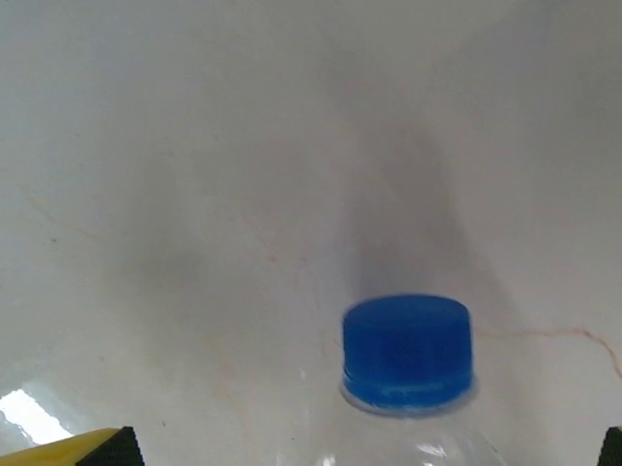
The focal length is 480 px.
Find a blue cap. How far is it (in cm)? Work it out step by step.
Location: (409, 340)
Opposite edges: (345, 353), (471, 350)
Apparent span = sqrt((471 - 345)**2 + (353 - 350)**2) = 126 px
True span ~ 2.8 cm
Depth = focal length * true span / apparent span = 480 * 2.8 / 126 = 10.7 cm
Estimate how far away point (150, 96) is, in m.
0.116
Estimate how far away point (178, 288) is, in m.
0.125
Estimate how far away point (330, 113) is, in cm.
12.5
